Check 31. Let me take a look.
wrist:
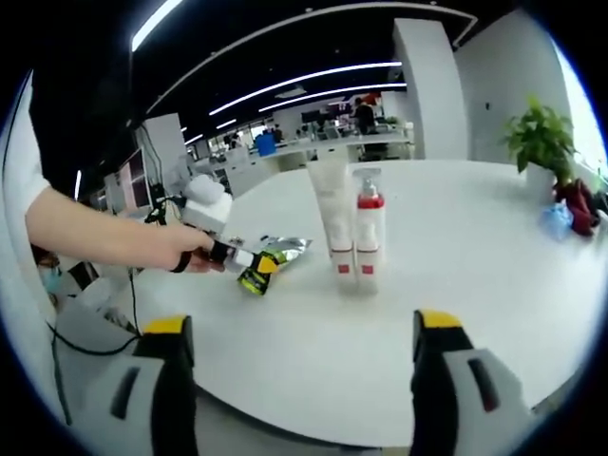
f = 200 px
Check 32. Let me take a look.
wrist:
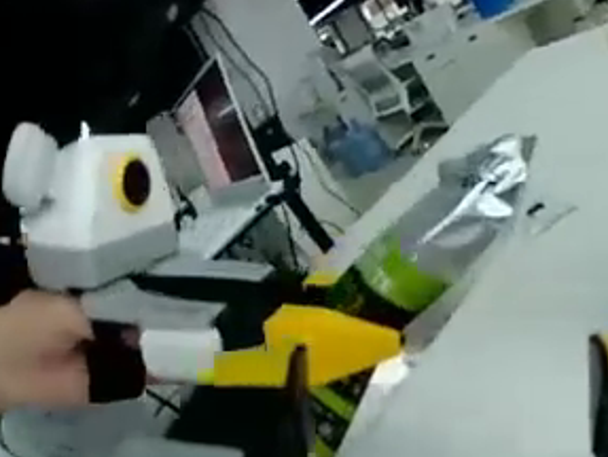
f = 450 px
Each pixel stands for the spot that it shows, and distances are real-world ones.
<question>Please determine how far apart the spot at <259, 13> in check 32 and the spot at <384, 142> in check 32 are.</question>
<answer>220.8 centimetres</answer>
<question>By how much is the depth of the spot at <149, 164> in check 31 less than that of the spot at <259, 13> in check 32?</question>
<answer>114.7 centimetres</answer>
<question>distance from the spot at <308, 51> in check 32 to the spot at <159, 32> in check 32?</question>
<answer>444.7 centimetres</answer>
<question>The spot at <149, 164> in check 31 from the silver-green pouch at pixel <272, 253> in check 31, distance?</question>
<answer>482.8 centimetres</answer>
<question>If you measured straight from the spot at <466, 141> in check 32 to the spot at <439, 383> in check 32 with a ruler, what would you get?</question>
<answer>56.6 centimetres</answer>
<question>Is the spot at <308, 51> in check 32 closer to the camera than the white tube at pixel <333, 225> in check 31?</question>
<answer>Nope</answer>
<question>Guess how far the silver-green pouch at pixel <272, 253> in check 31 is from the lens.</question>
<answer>35.5 centimetres</answer>
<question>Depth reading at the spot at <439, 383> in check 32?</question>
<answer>33.9 centimetres</answer>
